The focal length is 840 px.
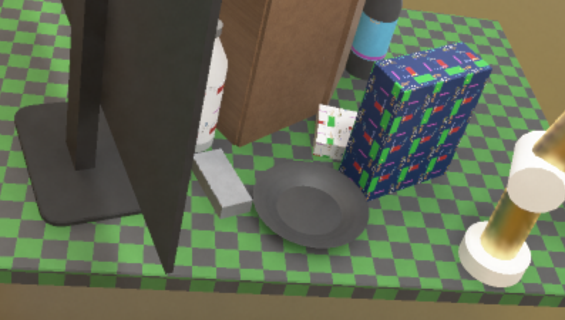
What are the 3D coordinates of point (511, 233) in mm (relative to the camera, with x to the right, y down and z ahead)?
(288, 93, 1052)

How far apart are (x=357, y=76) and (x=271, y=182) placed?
31.8cm

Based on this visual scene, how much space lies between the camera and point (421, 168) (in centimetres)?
118.8

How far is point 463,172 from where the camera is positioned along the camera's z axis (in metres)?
1.252

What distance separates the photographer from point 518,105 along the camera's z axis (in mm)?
1408

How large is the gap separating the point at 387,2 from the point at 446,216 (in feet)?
1.128

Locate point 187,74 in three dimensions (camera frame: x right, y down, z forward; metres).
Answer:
(-0.081, -0.073, 0.720)

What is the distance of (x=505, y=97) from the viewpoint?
4.655 feet

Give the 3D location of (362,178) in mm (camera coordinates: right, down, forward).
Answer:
(109, 25, 1148)

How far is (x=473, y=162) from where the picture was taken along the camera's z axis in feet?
4.178

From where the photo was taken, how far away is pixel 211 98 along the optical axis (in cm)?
111.0

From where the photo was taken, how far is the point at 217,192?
1.089 metres

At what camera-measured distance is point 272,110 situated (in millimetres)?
1191

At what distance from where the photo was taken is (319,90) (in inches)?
49.00

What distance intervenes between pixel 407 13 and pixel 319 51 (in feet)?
1.434
